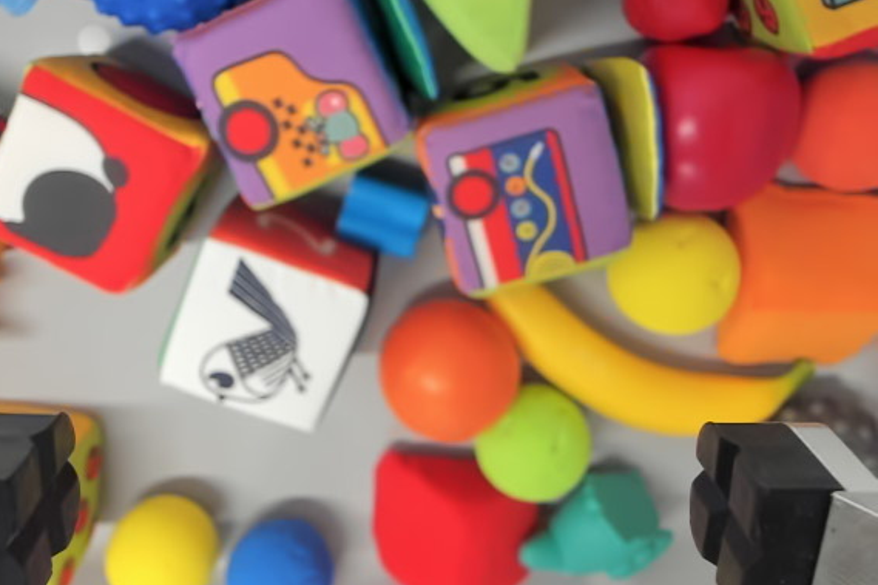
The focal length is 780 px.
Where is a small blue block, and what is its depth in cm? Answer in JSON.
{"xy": [381, 215], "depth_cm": 38.5}
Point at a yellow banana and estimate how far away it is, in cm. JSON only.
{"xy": [639, 392], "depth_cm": 40.7}
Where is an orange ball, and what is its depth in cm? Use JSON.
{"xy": [451, 368], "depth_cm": 37.7}
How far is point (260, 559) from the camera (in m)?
0.436
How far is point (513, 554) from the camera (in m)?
0.442
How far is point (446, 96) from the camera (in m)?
0.390
